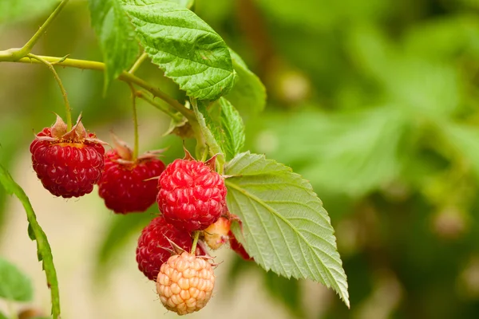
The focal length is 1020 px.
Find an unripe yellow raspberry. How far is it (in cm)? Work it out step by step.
Location: (185, 283)
Edge pixels: (173, 310), (197, 257)
Apparent size = √((197 - 173)² + (310 - 257)²) = 58 px
True size ≈ 1.5 cm
Distance = focal length · true size / apparent size = 1020 · 1.5 / 58 = 26.4 cm
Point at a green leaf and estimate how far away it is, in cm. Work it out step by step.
Location: (284, 222)
Edge pixels: (235, 158), (348, 306)
Apparent size = √((348 - 235)² + (306 - 158)²) = 186 px
True size ≈ 5.1 cm
Distance = focal length · true size / apparent size = 1020 · 5.1 / 186 = 28.0 cm
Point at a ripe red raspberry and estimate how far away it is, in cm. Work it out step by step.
Location: (67, 159)
Edge pixels: (47, 127), (88, 193)
Apparent size = √((88 - 47)² + (193 - 127)²) = 78 px
True size ≈ 2.0 cm
Distance = focal length · true size / apparent size = 1020 · 2.0 / 78 = 26.2 cm
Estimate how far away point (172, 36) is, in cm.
26.2
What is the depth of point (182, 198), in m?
0.26
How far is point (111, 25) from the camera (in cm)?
23.7
